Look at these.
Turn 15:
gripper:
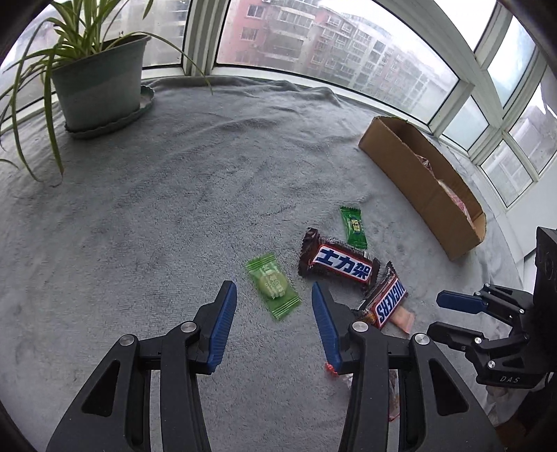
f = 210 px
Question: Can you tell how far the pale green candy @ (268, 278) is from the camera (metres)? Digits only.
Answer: 0.157

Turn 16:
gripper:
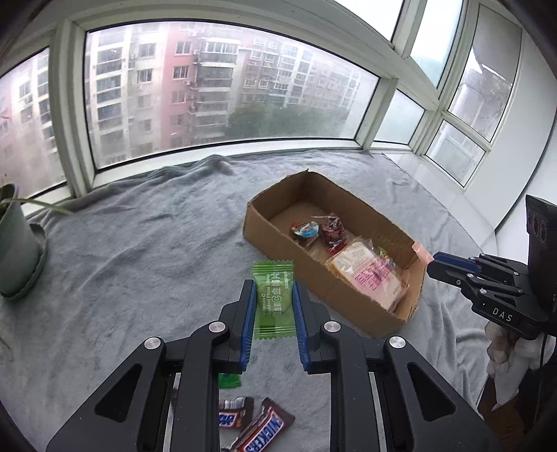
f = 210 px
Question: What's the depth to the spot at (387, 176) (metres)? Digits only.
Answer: 0.636

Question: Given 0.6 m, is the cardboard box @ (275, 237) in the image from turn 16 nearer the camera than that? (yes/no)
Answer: Yes.

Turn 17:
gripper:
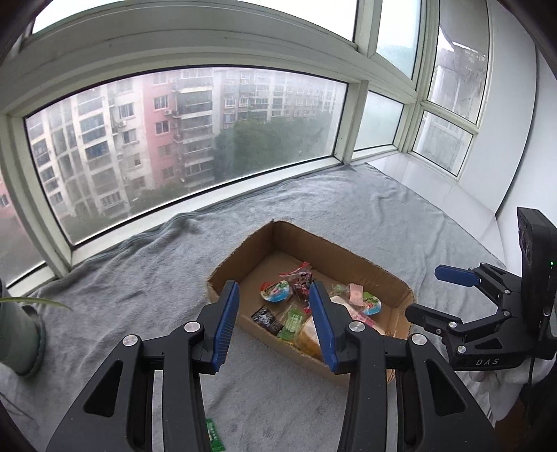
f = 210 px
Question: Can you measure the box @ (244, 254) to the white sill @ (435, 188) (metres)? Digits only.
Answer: 1.071

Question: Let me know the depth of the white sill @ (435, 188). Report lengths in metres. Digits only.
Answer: 0.867

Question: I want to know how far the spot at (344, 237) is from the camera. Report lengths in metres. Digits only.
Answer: 0.436

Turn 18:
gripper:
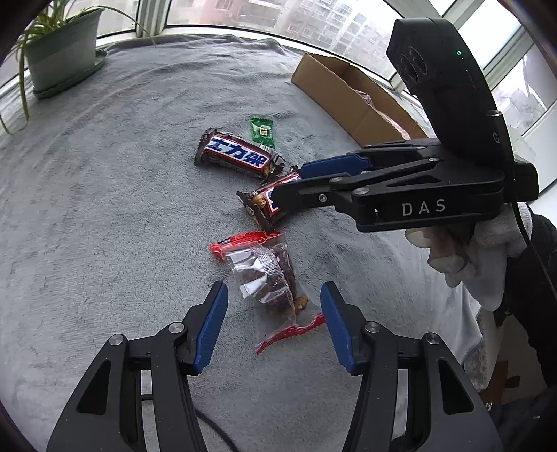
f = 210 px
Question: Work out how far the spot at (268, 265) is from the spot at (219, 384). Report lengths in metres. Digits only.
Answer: 0.085

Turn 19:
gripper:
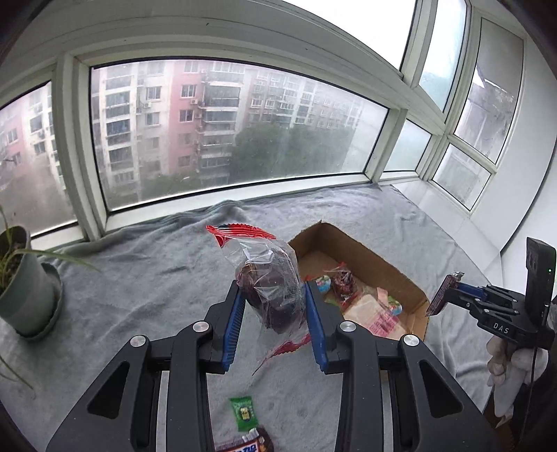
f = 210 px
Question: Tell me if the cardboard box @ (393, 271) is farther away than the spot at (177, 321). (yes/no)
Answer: Yes.

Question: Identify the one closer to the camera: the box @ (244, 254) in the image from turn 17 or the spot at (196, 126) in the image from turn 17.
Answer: box @ (244, 254) in the image from turn 17

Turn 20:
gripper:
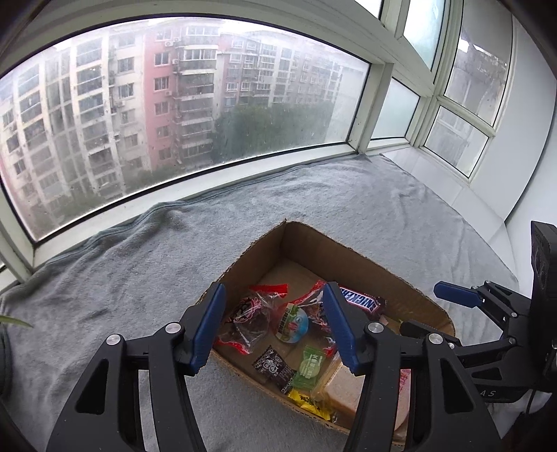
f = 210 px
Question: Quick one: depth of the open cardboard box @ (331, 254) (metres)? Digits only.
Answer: 0.250

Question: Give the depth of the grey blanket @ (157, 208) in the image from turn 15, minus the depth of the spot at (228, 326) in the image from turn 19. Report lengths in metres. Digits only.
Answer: 0.086

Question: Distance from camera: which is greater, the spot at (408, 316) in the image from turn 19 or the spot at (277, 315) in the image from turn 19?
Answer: spot at (408, 316) in the image from turn 19

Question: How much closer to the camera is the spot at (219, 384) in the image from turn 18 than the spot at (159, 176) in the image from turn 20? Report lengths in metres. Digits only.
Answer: 0.210

